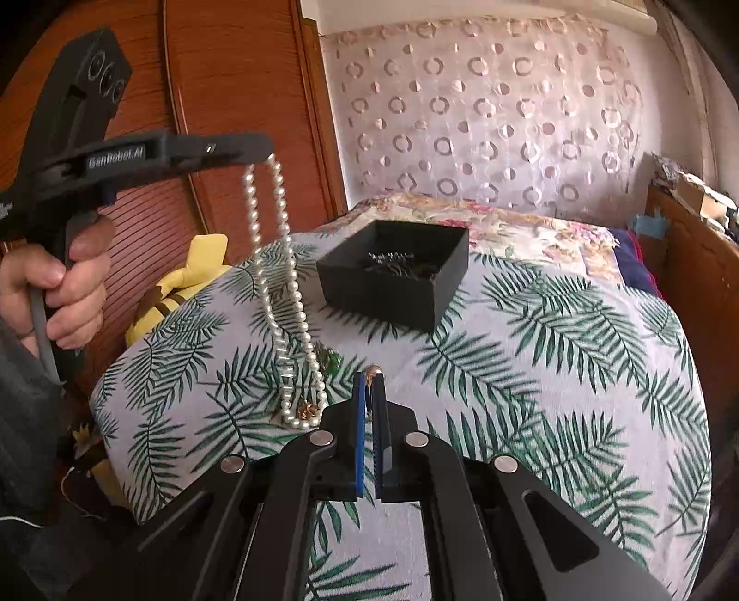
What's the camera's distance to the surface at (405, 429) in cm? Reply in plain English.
Approximately 8.6 centimetres.
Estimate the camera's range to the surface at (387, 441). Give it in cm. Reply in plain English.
8.1 centimetres from the camera.
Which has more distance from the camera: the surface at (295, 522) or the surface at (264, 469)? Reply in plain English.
The surface at (264, 469) is the more distant one.
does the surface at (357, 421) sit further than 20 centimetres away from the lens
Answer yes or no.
No.
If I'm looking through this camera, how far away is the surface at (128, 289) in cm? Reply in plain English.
Its depth is about 66.2 centimetres.
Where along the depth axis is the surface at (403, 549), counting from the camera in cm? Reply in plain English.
It's 12.0 centimetres away.
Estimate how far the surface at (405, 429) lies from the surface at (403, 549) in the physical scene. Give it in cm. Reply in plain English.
It comes to 10.4 centimetres.
